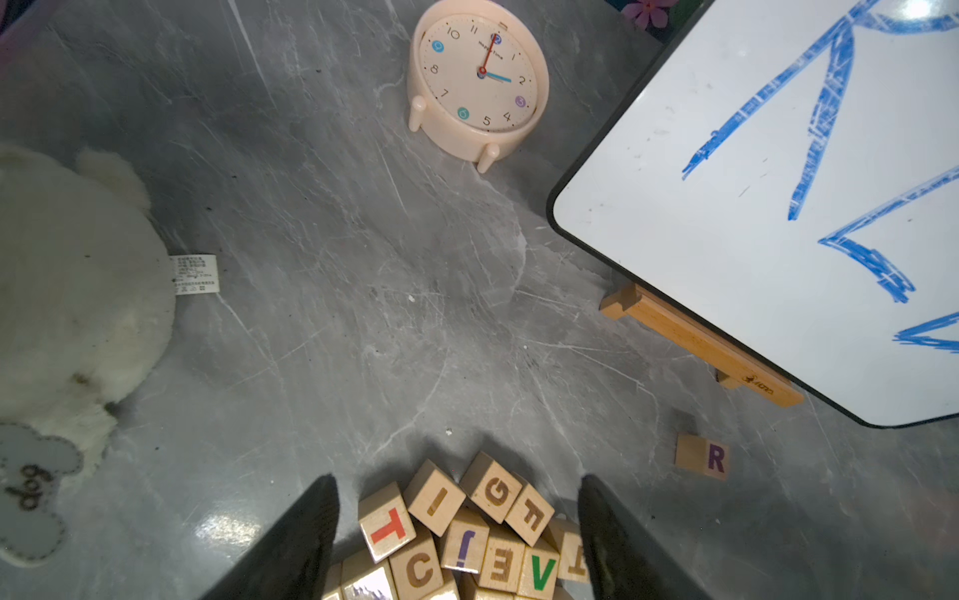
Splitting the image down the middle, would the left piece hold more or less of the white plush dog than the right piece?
More.
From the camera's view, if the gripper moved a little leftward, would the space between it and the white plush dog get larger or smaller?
Smaller.
